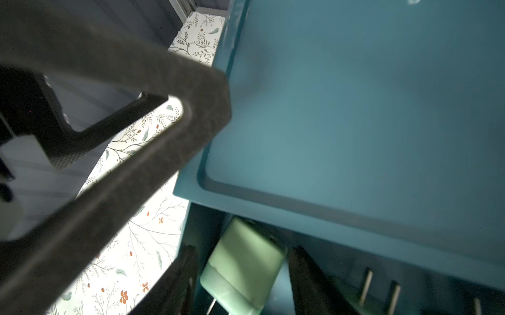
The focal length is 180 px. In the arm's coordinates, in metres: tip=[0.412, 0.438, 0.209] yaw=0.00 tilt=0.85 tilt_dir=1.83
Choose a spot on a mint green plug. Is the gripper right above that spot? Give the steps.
Mint green plug: pixel (243, 265)
Going straight down, the gripper lands at: (251, 252)
Error right in the image ≈ -0.005 m
Error up in the image ≈ -0.006 m
Image right, in the arm's axes = (cos(yaw), sin(yaw)) = (cos(0.00), sin(0.00)) = (1.000, 0.000)
Image up, in the arm's axes = (-sin(yaw), cos(yaw)) = (0.000, 1.000)
Move = error right * image right + error up * image up = -0.005 * (1.000, 0.000) + (-0.006) * (0.000, 1.000) = (-0.005, -0.006) m
Goal = tip + move = (0.412, 0.438) + (-0.005, -0.006) = (0.407, 0.432) m
Length of the move = sqrt((-0.005)^2 + (-0.006)^2) = 0.008 m
Lined up (within 0.02 m)? 0.008 < 0.02, so yes
